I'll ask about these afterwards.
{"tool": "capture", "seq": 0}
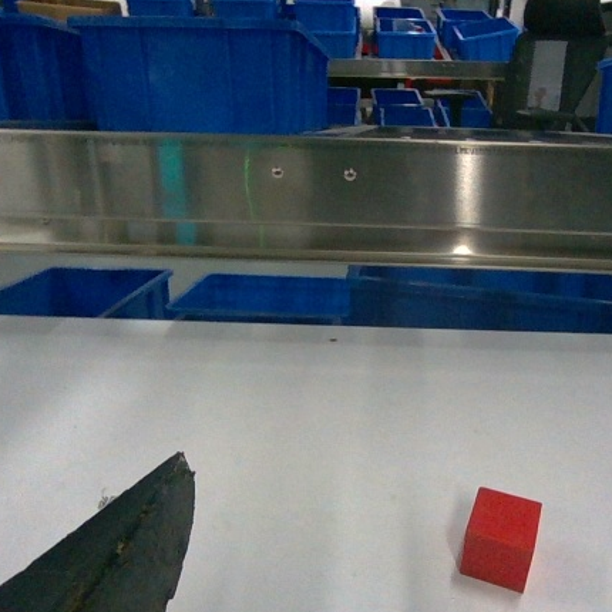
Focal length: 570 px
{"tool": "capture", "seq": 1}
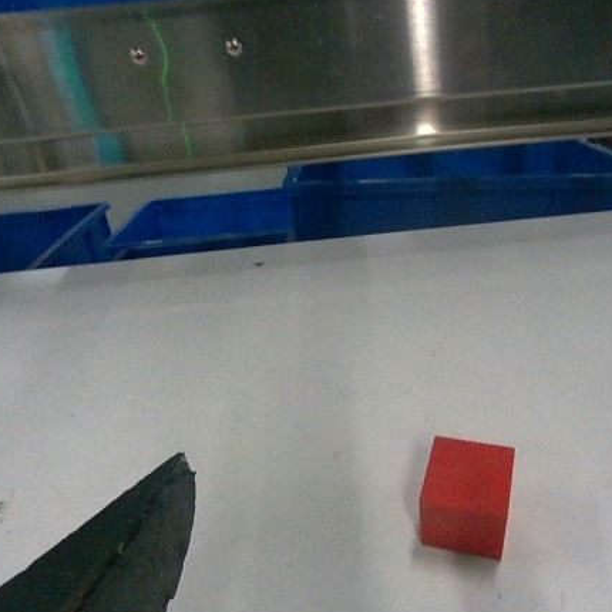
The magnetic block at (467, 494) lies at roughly 0.229 m from the camera.
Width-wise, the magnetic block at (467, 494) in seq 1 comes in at 0.035 m.
